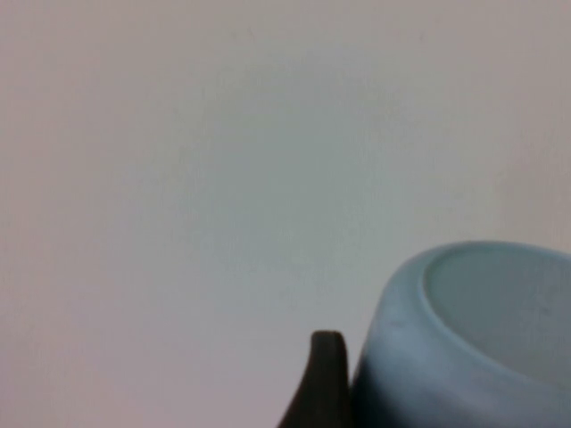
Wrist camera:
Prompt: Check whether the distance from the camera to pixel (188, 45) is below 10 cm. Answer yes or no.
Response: No.

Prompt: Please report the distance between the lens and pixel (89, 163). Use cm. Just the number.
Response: 35.0

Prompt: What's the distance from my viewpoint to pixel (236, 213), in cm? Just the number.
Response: 33.9

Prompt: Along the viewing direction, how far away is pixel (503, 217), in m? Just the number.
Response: 0.302

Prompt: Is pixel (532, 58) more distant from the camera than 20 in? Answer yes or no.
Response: No.

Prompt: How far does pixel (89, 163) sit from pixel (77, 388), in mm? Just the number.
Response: 171

